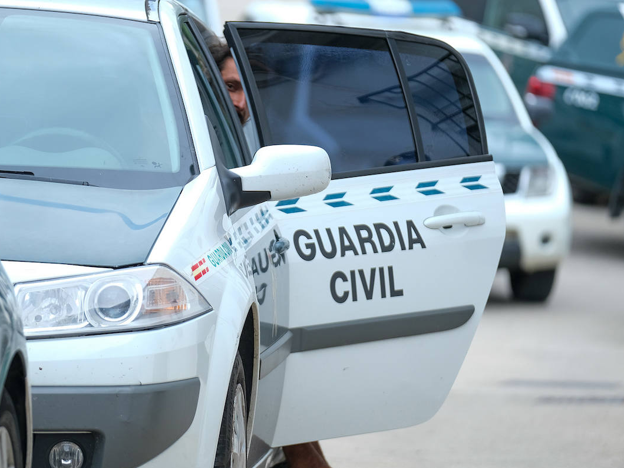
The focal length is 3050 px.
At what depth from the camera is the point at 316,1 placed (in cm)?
2745

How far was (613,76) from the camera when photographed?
29762 millimetres

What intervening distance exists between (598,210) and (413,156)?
88.5 feet

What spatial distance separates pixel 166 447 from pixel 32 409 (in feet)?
1.50

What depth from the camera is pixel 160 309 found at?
7118 mm

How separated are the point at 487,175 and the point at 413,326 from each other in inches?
32.4

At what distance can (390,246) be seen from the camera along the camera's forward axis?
970cm

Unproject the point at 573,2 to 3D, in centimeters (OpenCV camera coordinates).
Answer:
(279, -248, 3259)

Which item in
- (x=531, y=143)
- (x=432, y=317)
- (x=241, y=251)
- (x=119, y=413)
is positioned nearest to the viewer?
(x=119, y=413)

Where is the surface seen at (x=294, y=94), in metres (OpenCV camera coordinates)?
(-0.06, -0.47, 10.17)

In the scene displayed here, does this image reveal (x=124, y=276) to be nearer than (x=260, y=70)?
Yes

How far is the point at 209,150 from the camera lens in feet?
27.5

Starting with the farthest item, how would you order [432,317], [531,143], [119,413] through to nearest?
[531,143] → [432,317] → [119,413]

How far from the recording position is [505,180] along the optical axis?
24.1 metres

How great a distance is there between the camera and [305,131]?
10.2 meters

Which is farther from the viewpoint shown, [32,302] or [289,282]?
[289,282]

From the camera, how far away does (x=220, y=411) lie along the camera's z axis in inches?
289

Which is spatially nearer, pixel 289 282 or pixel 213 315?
pixel 213 315

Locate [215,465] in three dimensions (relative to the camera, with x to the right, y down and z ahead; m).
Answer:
(-0.24, 0.57, 7.51)

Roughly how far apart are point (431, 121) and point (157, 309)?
134 inches

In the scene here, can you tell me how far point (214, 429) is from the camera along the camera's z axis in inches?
287

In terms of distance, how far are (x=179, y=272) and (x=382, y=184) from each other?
2.72 meters

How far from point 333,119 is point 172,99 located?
1.67m
